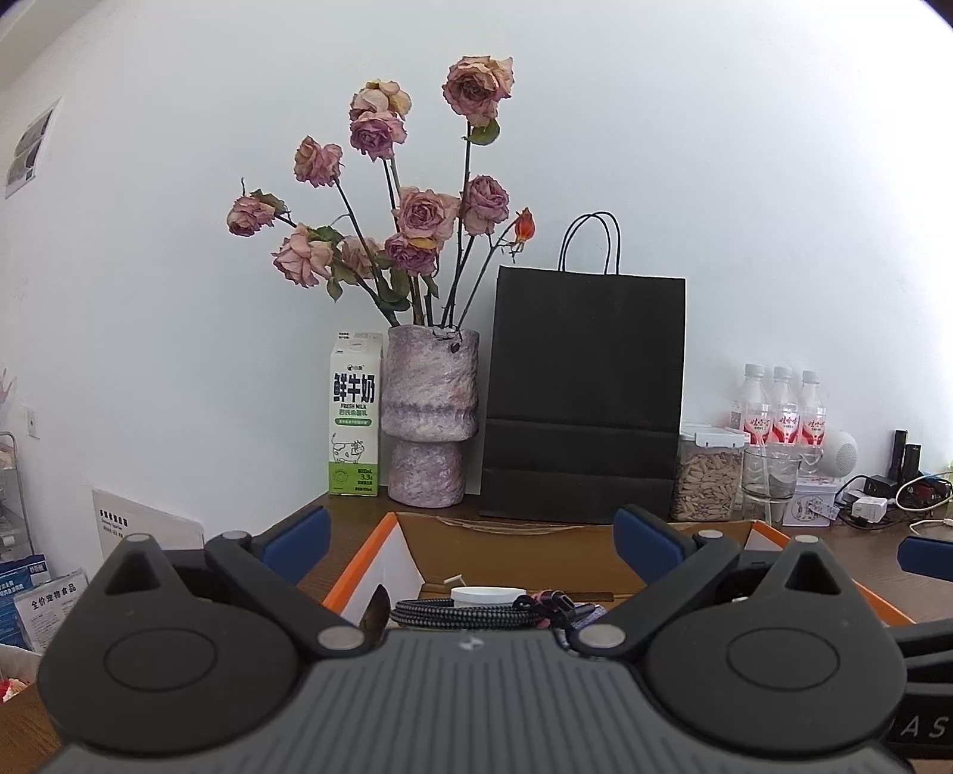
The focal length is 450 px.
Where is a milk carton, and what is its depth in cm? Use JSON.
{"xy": [355, 356], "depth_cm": 60.6}
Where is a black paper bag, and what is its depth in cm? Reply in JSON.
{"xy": [587, 361], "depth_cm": 55.5}
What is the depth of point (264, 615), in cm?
6.6
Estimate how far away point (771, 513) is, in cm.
48.7
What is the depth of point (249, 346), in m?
0.725
